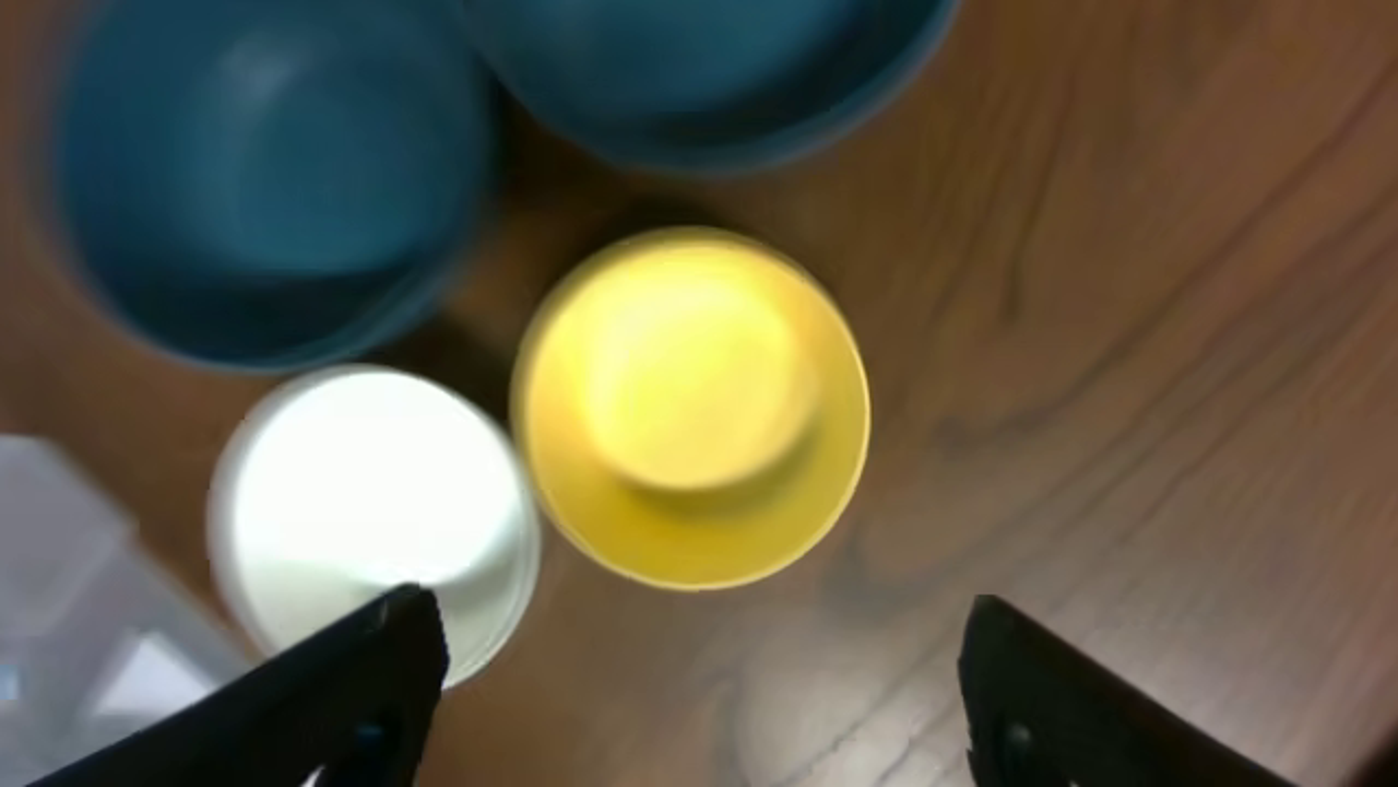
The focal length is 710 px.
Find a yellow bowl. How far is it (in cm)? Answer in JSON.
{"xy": [689, 409], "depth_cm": 28.7}
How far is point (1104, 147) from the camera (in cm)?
26.8
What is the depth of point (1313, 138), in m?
0.260
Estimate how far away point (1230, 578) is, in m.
0.265
